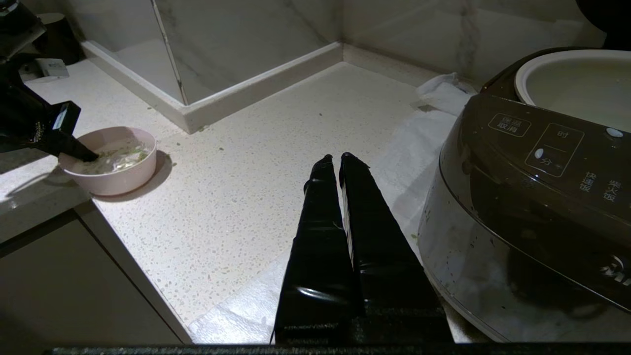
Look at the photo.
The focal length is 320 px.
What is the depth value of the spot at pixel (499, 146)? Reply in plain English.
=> It's 7.7 in away.
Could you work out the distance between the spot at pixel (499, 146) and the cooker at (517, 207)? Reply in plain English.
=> Roughly 1.5 in.
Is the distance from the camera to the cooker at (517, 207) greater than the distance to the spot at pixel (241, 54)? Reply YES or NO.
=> NO
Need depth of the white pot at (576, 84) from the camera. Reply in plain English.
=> About 14.4 in from the camera.
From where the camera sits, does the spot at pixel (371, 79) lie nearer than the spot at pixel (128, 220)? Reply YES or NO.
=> NO
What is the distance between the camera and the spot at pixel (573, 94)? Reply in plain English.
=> Depth: 14.7 in.
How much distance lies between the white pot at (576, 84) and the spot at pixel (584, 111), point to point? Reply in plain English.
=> About 1.4 in.
